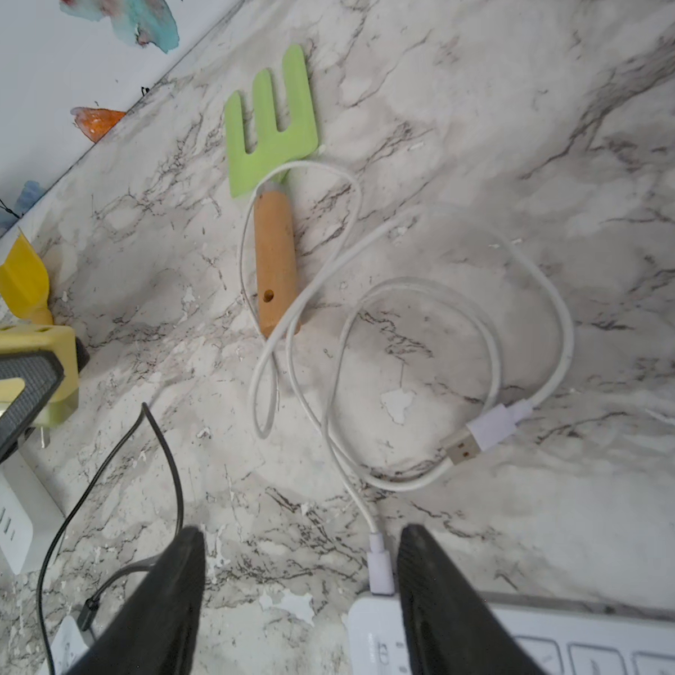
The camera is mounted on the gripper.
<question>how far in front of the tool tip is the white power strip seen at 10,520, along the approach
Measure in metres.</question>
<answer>0.148</answer>
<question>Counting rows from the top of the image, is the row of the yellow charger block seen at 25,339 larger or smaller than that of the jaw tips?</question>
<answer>smaller</answer>
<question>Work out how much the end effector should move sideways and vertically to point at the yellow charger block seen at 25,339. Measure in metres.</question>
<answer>left: 0.118, then up: 0.012</answer>
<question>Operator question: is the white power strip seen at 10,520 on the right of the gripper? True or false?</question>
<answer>false</answer>
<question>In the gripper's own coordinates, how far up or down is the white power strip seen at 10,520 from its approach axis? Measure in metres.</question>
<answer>down: 0.175</answer>
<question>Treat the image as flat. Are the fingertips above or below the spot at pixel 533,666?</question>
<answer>above</answer>
